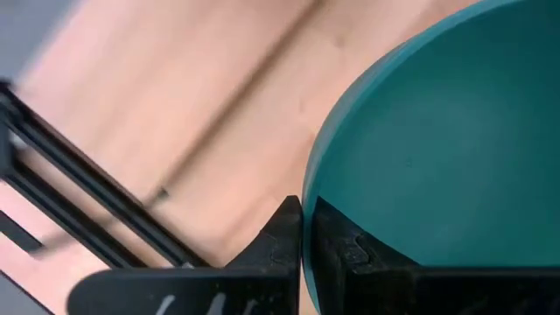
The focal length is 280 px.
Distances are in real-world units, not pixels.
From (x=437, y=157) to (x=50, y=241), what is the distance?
44.3 centimetres

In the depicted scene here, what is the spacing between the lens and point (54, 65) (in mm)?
305

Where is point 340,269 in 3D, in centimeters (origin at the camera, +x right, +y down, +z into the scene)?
(1.3, 2.5, 6.5)

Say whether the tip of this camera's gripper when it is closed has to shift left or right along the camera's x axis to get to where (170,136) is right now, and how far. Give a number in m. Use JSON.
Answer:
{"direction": "left", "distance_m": 0.131}

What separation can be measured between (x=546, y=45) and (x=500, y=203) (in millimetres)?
68

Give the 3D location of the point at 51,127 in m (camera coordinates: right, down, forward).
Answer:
(-0.256, -0.037, 0.310)

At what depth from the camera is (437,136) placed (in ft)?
0.391

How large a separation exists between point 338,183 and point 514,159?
0.271ft

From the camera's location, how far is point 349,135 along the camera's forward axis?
4.26 inches

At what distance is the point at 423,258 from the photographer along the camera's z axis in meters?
0.129

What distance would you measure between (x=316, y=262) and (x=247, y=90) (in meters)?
0.286

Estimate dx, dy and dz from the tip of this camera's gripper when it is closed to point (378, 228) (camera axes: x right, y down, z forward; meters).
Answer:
(0.032, 0.011, 0.014)

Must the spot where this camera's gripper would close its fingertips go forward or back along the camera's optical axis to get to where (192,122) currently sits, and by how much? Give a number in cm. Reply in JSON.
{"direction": "forward", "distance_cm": 19.4}

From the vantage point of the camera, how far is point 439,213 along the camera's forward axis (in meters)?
0.130

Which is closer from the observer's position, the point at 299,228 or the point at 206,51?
the point at 299,228

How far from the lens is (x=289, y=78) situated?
34.2cm

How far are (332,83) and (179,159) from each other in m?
0.198

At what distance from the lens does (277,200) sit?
35.1 cm

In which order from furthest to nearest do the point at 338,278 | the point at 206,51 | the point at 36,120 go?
1. the point at 36,120
2. the point at 206,51
3. the point at 338,278

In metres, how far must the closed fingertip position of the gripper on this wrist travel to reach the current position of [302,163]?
0.239

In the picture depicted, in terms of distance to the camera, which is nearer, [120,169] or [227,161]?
[120,169]

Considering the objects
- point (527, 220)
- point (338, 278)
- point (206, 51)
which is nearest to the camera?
point (338, 278)

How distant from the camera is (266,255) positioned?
0.061 meters

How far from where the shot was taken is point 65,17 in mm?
303

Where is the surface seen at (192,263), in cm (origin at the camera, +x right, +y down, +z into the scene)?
(-10.8, 12.4, 33.9)

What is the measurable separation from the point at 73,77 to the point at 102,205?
0.149 m

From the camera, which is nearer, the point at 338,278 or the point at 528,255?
the point at 338,278
